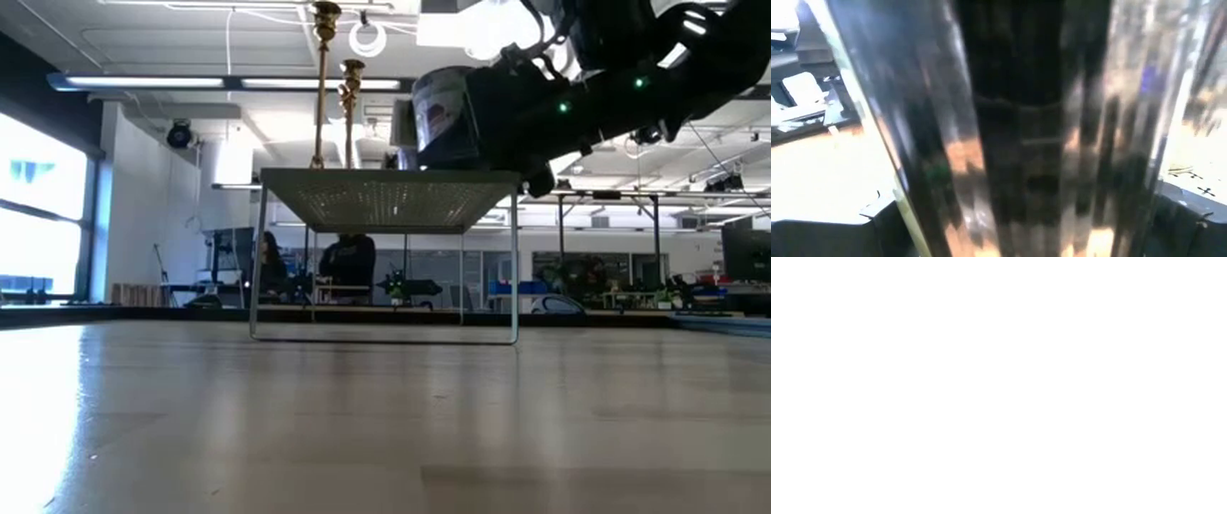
1. distance from camera to the surface at <810, 199>?
around 324 millimetres
2. Compared with the surface at <797, 205>, is the surface at <866, 143> closer to the camera?
nope
3. Distance of the surface at <791, 175> from the lens?
around 366 millimetres
4. If I'm looking through this camera, how far away is the surface at <1092, 161>?
around 52 millimetres
5. Give me the range from the camera to the surface at <824, 84>.
around 463 millimetres
6. how far the surface at <797, 205> from the surface at <791, 175>
around 81 millimetres
7. How far off is the surface at <803, 44> from whoever took this picture?
around 399 millimetres
